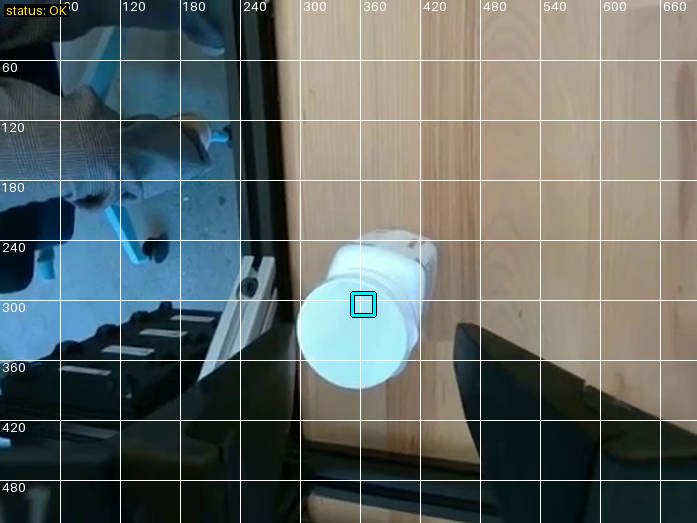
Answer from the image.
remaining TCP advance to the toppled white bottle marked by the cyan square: 4 cm.
